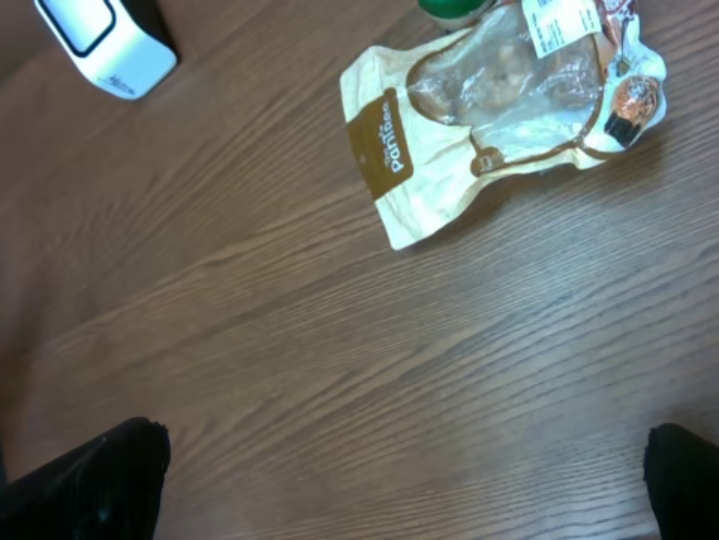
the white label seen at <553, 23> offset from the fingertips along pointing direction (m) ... 0.268
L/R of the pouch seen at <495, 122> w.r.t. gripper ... right
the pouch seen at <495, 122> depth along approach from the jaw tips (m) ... 0.261
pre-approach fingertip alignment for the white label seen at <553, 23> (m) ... right by 0.085, up by 0.085
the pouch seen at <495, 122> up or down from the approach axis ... up
